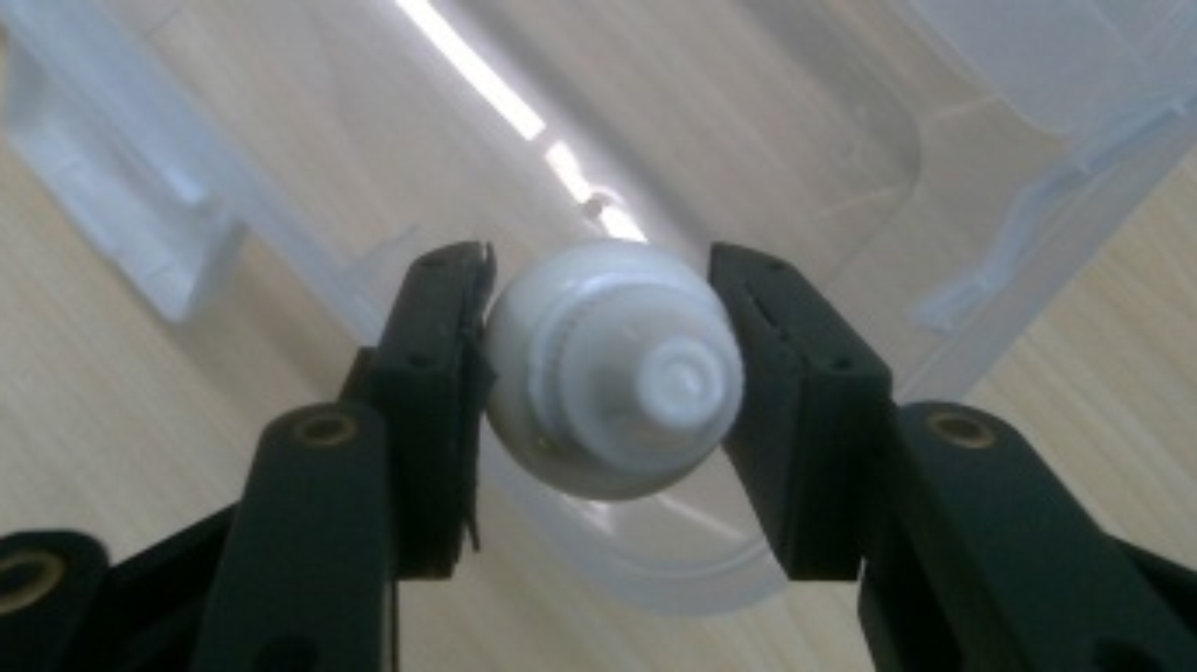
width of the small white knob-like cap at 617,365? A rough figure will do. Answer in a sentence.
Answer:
I'd say 3 cm.
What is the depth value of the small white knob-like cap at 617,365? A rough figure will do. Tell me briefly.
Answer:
Around 7 cm.
